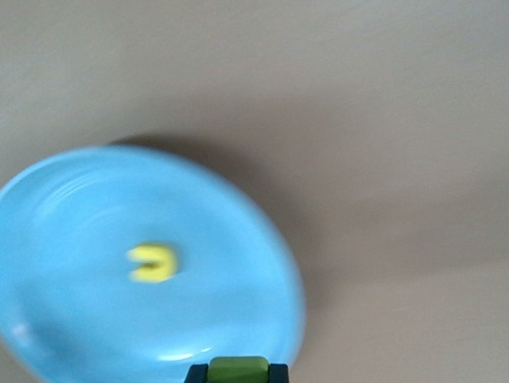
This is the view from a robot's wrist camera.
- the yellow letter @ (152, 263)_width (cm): 3
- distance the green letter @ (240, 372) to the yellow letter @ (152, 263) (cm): 12
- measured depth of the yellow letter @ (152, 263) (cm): 24
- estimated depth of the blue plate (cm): 26
